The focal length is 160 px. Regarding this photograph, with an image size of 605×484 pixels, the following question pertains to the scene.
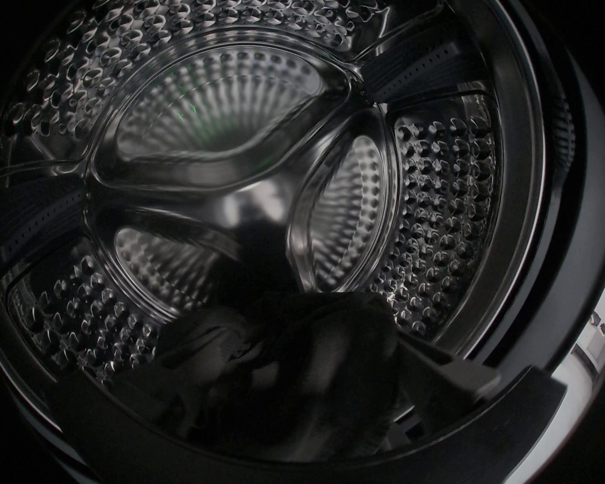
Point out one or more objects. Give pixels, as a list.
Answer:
- steel drum [220,113]
- cloth [327,378]

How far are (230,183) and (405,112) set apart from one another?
27.4 cm

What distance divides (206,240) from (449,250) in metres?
0.334

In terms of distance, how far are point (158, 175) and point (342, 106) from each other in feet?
0.835

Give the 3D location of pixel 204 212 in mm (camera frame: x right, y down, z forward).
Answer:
(-109, -33, 166)

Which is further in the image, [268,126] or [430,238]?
[430,238]

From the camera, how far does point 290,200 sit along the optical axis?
181 mm

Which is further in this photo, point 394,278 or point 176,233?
point 394,278

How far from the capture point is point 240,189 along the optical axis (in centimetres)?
16.8

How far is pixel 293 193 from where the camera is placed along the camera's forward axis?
0.592ft

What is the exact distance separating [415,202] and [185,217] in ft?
1.113

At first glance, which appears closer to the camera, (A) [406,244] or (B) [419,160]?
(B) [419,160]

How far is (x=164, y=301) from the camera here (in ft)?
0.646

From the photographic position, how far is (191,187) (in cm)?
15.4

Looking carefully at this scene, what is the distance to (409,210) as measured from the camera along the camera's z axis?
0.257 metres

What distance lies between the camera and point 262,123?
0.538 feet

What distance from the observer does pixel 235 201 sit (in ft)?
0.556

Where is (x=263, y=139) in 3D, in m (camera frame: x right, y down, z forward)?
(-0.043, -0.116, 0.165)
